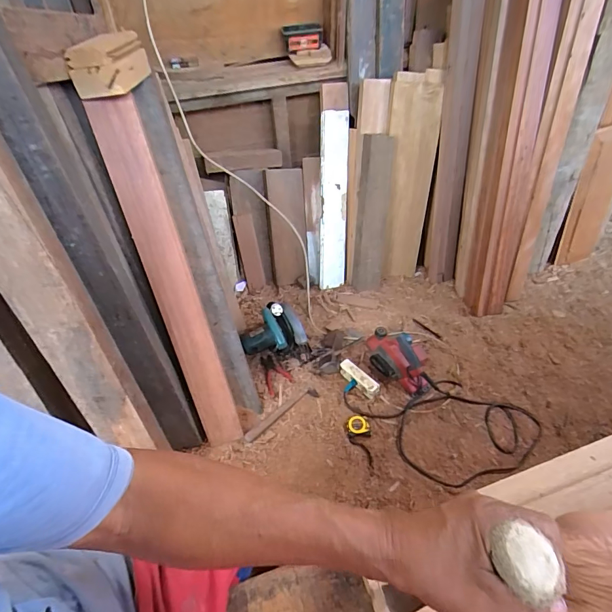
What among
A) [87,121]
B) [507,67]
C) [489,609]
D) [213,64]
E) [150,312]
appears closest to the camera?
[489,609]

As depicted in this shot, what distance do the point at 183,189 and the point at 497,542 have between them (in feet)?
3.17

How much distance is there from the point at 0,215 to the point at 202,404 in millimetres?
684

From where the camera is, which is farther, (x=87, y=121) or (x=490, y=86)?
(x=490, y=86)

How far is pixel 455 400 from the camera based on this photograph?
128.3cm

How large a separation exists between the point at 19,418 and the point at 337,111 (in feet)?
4.90

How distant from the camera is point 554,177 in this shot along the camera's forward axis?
1.42 m

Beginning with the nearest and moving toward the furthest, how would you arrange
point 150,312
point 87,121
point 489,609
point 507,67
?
point 489,609, point 87,121, point 150,312, point 507,67

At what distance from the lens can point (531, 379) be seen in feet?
4.41

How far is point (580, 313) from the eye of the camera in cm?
154.9

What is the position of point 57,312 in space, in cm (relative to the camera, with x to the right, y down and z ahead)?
(-47.6, 1.2, 73.9)

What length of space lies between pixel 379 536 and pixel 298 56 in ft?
5.08

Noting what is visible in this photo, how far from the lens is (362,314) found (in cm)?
154.0

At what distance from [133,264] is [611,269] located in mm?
1934

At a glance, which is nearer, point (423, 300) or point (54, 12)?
point (54, 12)

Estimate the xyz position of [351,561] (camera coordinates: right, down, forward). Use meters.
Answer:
(0.035, 0.196, 0.297)

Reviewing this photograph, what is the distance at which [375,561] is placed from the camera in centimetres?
29.0

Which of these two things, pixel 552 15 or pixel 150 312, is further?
pixel 552 15

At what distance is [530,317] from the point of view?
60.15 inches

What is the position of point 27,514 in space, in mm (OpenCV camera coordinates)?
(-171, 128, 238)

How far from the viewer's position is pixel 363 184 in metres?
1.51

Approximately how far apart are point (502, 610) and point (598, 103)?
166.4cm

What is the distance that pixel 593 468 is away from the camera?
505 millimetres
